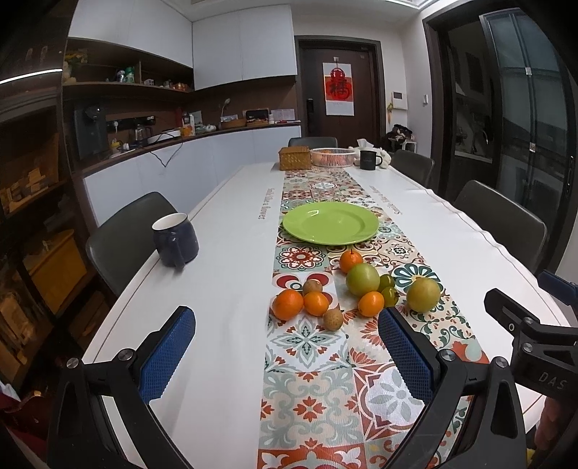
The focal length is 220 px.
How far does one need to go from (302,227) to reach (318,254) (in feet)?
0.338

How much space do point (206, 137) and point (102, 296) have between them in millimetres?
1599

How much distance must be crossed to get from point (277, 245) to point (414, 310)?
287 millimetres

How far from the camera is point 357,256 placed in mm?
346

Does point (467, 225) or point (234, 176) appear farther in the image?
point (234, 176)

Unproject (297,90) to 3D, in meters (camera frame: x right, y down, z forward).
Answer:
(0.111, -1.636, 1.920)

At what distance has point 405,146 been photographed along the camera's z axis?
6.282 ft

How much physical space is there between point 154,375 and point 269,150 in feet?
7.183

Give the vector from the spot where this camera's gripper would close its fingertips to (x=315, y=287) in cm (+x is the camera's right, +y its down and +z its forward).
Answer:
(4.1, 2.5, 17.6)

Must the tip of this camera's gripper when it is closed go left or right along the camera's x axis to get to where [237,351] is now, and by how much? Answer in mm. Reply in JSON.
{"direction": "left", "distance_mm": 60}

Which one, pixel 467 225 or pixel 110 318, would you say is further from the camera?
pixel 467 225

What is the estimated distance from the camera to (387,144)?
213.8 cm

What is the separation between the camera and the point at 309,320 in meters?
0.284

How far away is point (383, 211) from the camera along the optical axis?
0.571 meters

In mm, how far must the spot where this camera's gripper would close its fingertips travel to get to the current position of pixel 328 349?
150

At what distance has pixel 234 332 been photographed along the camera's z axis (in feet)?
0.892

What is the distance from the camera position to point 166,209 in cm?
61.6

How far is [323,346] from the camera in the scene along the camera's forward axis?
9.67 inches

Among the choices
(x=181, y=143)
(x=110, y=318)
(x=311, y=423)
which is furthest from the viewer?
(x=181, y=143)

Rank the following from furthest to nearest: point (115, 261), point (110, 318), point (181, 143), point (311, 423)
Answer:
point (181, 143) → point (115, 261) → point (110, 318) → point (311, 423)

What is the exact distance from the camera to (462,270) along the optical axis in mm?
329

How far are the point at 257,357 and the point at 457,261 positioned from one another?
1.352 ft

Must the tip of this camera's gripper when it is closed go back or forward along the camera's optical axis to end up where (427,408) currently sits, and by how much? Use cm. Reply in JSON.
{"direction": "back", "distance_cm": 8.9}

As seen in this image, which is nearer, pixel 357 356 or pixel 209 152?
pixel 357 356

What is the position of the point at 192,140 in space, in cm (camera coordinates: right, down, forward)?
(-76.6, -85.1, 154.0)

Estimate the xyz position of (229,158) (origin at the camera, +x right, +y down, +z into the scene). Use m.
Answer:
(-0.573, -0.866, 2.051)

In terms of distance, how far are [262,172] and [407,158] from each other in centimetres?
76.1
